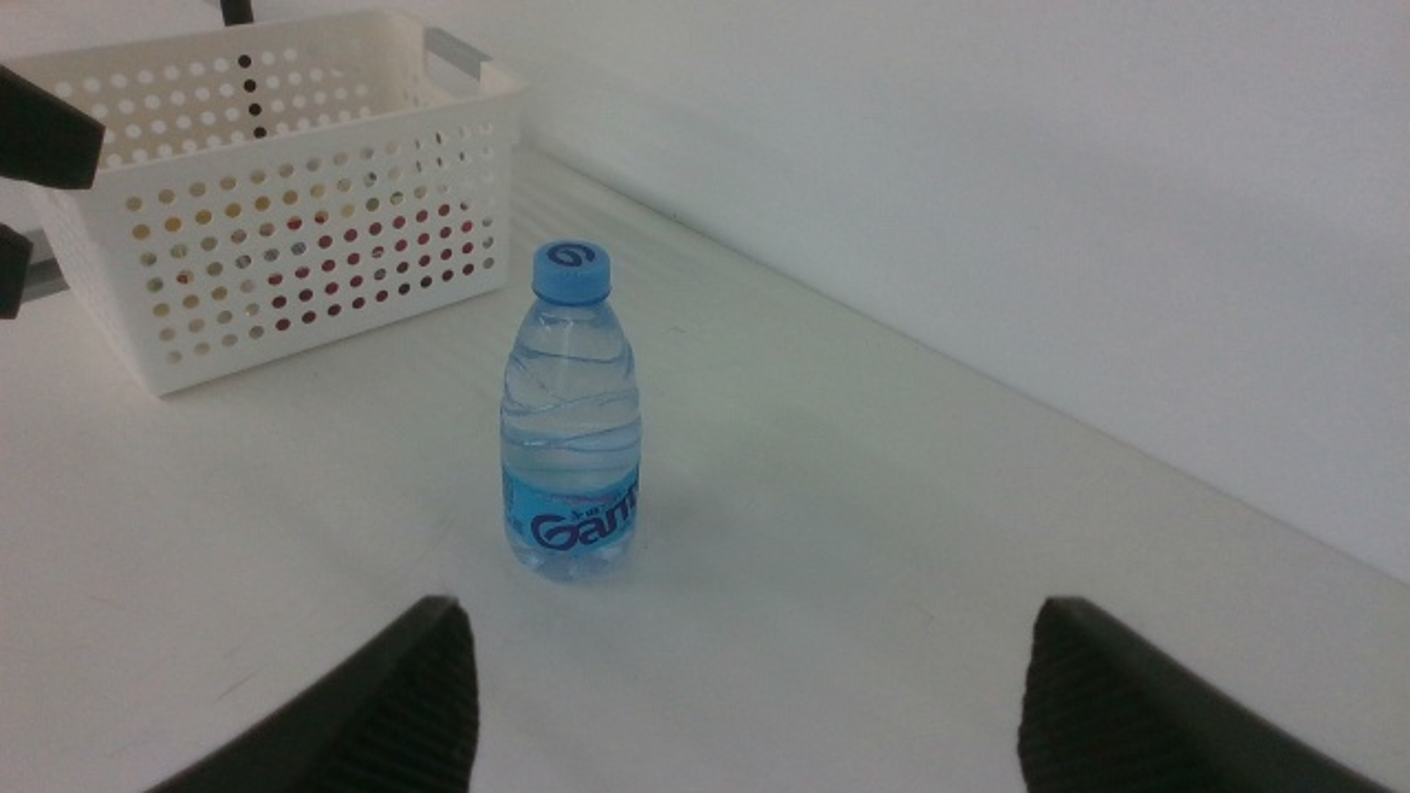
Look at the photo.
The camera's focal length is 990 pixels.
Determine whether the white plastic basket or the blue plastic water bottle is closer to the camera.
That would be the blue plastic water bottle.
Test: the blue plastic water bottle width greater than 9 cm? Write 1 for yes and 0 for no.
0
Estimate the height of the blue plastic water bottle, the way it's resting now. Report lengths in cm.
I'd say 17.0 cm.
